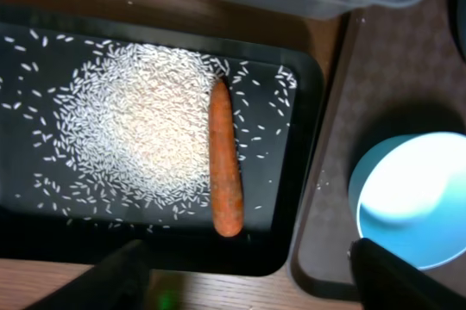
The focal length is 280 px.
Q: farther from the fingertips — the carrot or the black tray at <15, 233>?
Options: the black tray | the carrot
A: the black tray
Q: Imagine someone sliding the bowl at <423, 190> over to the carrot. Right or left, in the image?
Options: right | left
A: left
